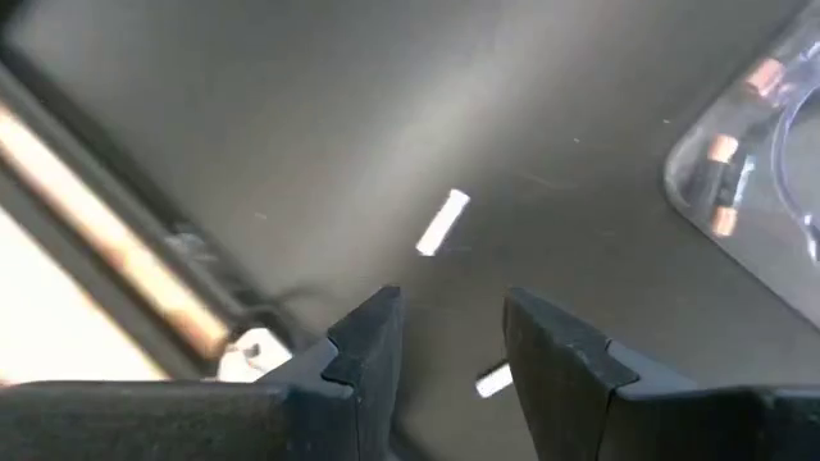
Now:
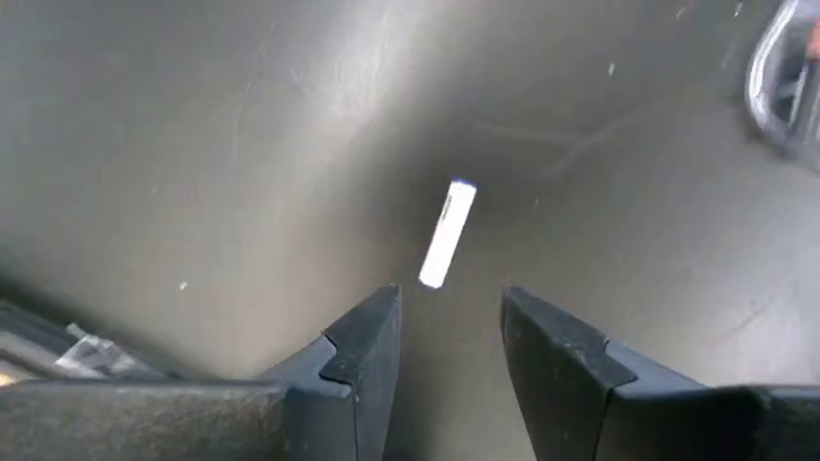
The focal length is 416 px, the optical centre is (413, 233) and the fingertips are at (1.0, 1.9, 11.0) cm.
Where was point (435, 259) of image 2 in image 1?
[432, 236]
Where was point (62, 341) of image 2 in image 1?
[171, 229]
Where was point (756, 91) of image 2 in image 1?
[672, 177]
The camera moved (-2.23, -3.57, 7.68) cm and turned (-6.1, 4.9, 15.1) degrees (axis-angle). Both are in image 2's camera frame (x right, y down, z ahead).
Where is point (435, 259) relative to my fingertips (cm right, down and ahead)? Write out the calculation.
Same point in image 1: (432, 236)
Lens distortion: small
With the camera's turn undone = (432, 236) rotated by (6.1, -4.9, -15.1) degrees = (391, 192)
Parallax in y = 192 - 259 = -67 px
Pixels from centre = 192 - 233 = -41 px
Depth = (focal length * move down - pixels from centre * move ahead) / parallax = (416 * (-3.57) - (-41) * 7.68) / (-67) = (-1485.12 - (-314.88)) / (-67) = -1170.24 / (-67) = 17.5 cm
Right of the camera = (x - centre x) * depth / focal length = (435 - 413) * 17.5 / 416 = 0.9 cm
Down from the camera = (y - centre y) * depth / focal length = (259 - 233) * 17.5 / 416 = 1.1 cm
Offset = (right, down, depth) - fingertips = (0.9, 1.1, 17.5) - (1.0, 1.9, 11.0) = (-0.1, -0.8, 6.5) cm
Would closing now pinch that exact spot? no
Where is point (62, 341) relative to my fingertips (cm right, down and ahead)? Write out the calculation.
Same point in image 1: (171, 229)
Lens distortion: small
With the camera's turn undone = (171, 229) rotated by (6.1, -4.9, -15.1) degrees = (124, 255)
Parallax in y = 255 - 341 = -86 px
Pixels from centre = 255 - 233 = 22 px
Depth = (focal length * move down - pixels from centre * move ahead) / parallax = (416 * (-3.57) - 22 * 7.68) / (-86) = (-1485.12 - 168.96) / (-86) = -1654.08 / (-86) = 19.2 cm
Right of the camera ≈ -16.4 cm
Down from the camera ≈ 5.1 cm
Offset = (right, down, depth) - fingertips = (-16.4, 5.1, 19.2) - (1.0, 1.9, 11.0) = (-17.4, 3.2, 8.2) cm
Would closing now pinch that exact spot? no
